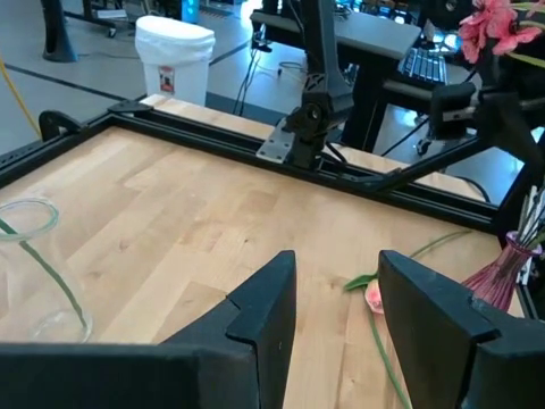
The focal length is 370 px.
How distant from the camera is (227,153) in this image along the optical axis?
0.697m

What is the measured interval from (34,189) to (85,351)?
0.605 meters

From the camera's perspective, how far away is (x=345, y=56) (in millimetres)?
1100

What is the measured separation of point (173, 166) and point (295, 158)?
215mm

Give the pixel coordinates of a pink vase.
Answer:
(501, 276)

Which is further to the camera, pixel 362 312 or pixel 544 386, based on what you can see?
pixel 362 312

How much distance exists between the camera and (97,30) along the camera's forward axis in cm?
468.1

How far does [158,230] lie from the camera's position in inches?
20.36

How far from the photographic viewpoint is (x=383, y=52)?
1062 millimetres

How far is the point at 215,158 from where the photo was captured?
0.696 meters

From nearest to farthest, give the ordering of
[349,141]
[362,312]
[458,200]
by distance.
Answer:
[362,312] → [458,200] → [349,141]

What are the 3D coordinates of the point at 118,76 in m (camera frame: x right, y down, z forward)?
(-1.444, -1.207, 3.601)

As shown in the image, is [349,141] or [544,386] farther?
[349,141]

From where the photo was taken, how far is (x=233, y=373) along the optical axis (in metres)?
0.048

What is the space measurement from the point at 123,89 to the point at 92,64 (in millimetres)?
684

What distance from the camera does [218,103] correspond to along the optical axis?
3.056 metres

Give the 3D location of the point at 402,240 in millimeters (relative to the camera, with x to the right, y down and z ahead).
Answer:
(209, 57, 573)

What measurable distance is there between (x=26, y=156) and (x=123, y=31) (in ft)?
16.322
